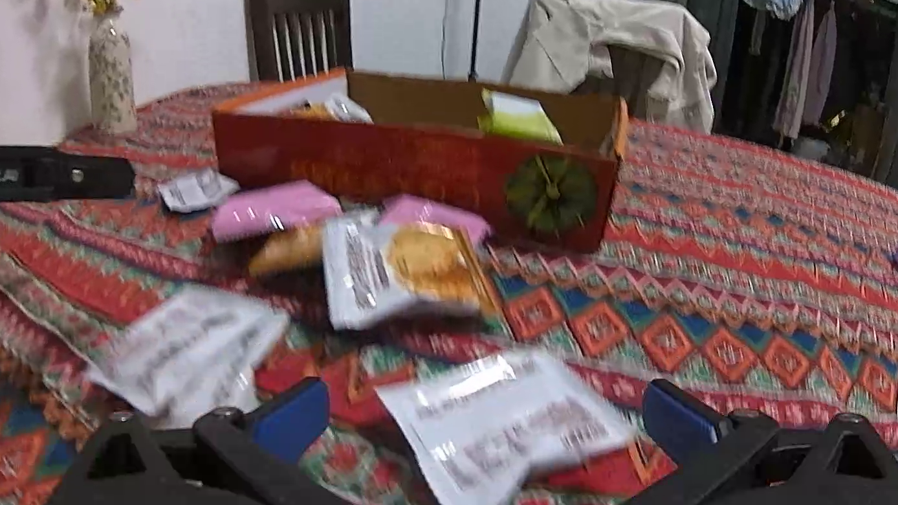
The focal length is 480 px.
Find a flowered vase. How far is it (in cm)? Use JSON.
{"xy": [114, 115], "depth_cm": 51.8}
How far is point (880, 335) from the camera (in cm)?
25.1
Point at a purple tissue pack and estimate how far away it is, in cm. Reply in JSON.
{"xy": [286, 206], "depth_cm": 25.5}
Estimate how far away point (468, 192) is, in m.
0.315
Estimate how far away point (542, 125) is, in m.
0.323
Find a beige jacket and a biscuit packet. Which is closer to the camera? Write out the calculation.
Beige jacket: at (567, 33), depth ≈ 114.9 cm
Biscuit packet: at (383, 272), depth ≈ 22.7 cm
Comparison: 22.7 < 114.9
Answer: biscuit packet
